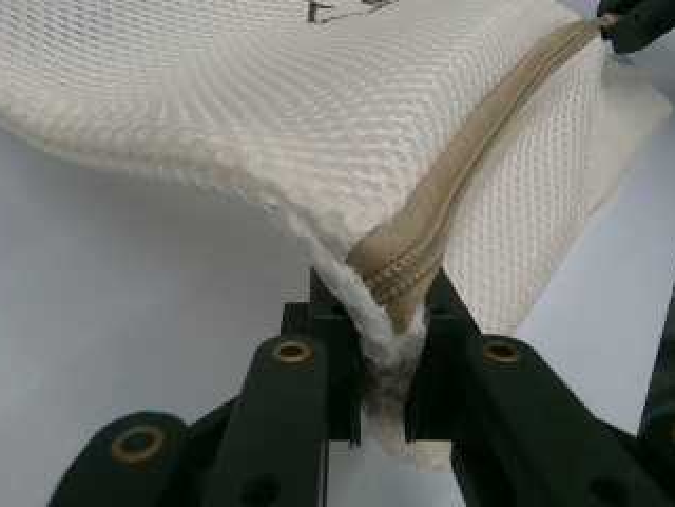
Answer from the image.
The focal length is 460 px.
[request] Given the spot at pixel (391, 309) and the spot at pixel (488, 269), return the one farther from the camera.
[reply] spot at pixel (488, 269)
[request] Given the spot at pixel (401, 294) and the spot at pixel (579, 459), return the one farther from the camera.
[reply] spot at pixel (401, 294)
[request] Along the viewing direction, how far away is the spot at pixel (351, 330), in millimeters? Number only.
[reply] 80
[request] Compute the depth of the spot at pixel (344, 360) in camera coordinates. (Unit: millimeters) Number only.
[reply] 78
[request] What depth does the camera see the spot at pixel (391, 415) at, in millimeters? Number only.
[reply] 87
